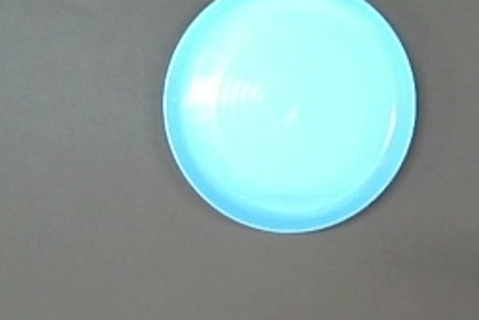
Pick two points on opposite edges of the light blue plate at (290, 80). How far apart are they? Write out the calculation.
Real size: about 18.4 cm
Edges: (165, 104), (415, 104)
Size in pixels = 415 - 165 = 250 px
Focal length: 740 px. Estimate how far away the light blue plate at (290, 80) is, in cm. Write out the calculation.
Depth = focal length * real size / size in pixels = 740 * 18.4 / 250 = 54.5 cm
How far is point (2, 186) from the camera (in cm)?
56.9
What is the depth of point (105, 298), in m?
0.578
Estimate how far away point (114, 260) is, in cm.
57.4
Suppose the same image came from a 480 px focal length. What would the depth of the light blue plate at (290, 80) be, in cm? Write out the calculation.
Depth = focal length * real size / size in pixels = 480 * 18.4 / 250 = 35.3 cm
